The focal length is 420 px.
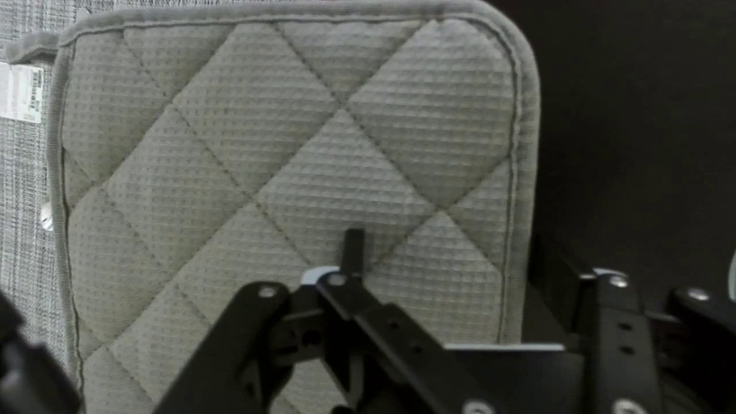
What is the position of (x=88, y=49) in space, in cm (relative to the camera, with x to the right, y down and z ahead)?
(-12.1, -6.8, 18.1)

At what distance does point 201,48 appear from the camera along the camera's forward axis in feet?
0.56

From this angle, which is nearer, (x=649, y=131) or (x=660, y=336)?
(x=660, y=336)

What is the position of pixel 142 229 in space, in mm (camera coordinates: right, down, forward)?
(-100, 9, 184)

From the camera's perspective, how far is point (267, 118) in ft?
0.55

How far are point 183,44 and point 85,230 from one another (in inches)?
3.74

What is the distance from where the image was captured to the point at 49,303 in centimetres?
37.0

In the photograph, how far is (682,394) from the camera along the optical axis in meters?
0.11

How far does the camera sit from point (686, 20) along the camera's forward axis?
215 millimetres

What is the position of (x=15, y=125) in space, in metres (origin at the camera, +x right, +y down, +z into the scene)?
(-0.302, -0.071, 0.359)

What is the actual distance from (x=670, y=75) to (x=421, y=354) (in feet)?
0.73

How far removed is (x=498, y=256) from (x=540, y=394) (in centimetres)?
7.9

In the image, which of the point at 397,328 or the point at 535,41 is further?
the point at 535,41

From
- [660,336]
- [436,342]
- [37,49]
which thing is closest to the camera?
[436,342]

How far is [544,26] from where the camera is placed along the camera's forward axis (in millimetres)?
233

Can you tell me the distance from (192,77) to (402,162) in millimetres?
94

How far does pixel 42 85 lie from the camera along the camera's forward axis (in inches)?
13.62

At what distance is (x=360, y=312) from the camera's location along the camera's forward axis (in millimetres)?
100

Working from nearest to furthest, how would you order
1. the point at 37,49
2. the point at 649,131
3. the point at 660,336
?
the point at 660,336 < the point at 649,131 < the point at 37,49

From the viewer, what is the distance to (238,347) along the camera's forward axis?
3.64 inches

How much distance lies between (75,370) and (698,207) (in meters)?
0.32

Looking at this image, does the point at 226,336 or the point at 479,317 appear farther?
the point at 479,317

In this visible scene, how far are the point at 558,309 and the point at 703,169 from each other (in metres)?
0.14
